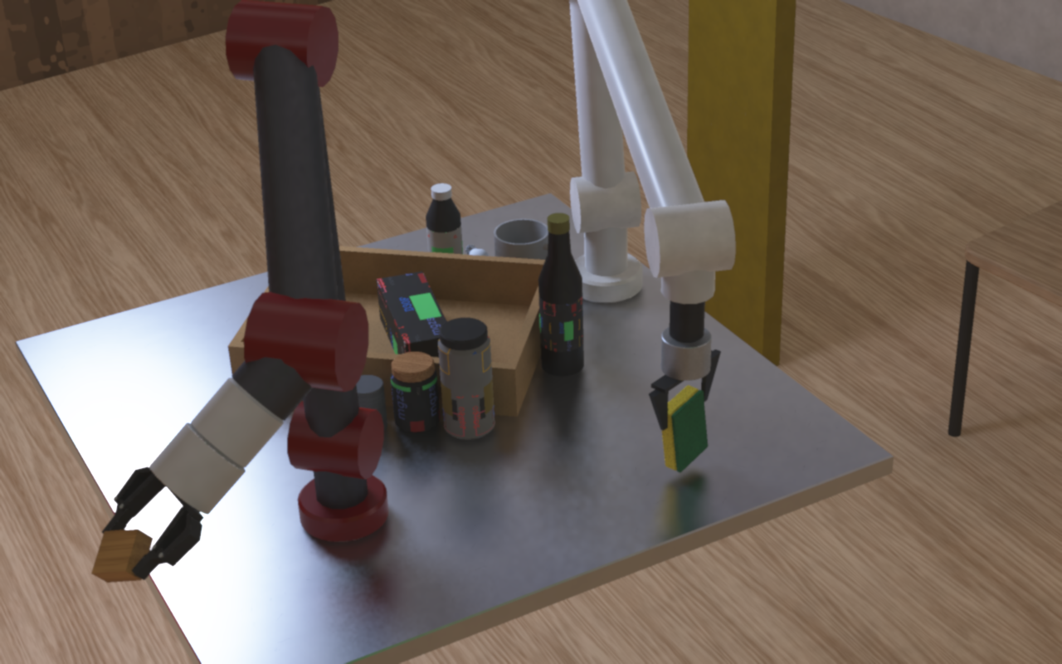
distance camera to the spot at <393, 403> ... 2.29 metres.
camera depth of the bottle near <443, 222> ... 2.58 metres.
the jar near <415, 392> camera distance ... 2.25 metres.
sensor-to-box near <410, 314> distance ... 2.42 metres.
the spot at <488, 294> / the jar near <415, 392> distance ... 0.35 metres.
the spot at <290, 435> compared to the spot at <236, 324>, nearer ... The spot at <290, 435>.
